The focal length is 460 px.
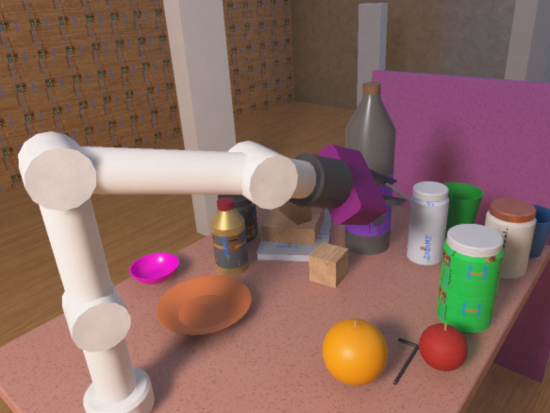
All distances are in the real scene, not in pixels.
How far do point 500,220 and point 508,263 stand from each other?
0.075m

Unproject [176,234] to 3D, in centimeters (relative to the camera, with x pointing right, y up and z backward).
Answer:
(-49.2, -14.2, -231.7)

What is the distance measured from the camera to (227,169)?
47.4 cm

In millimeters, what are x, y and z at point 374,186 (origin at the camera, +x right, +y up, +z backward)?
(133, 27, -614)

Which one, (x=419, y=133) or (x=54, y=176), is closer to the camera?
(x=54, y=176)

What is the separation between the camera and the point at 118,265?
2.090 meters

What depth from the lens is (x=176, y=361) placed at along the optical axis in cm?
64.7

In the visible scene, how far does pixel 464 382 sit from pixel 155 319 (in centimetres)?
45.8

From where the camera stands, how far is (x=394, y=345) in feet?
2.127

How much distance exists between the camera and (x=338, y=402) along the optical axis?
0.567 meters

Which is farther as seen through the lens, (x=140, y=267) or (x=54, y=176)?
(x=140, y=267)

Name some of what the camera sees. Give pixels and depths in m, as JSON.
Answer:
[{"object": "jar", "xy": [513, 232], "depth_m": 0.727}, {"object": "bottle", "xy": [229, 239], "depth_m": 0.799}, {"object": "hex key", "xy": [408, 359], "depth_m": 0.616}, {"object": "plate", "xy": [203, 304], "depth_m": 0.753}]

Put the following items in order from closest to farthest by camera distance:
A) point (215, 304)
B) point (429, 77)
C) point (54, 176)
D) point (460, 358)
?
point (54, 176) → point (460, 358) → point (215, 304) → point (429, 77)

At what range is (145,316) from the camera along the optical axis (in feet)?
2.435

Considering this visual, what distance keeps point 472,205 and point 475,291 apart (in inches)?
11.01

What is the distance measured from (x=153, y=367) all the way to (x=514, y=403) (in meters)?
1.120

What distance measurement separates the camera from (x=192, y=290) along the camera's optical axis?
77.9cm

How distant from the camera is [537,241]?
2.629 ft
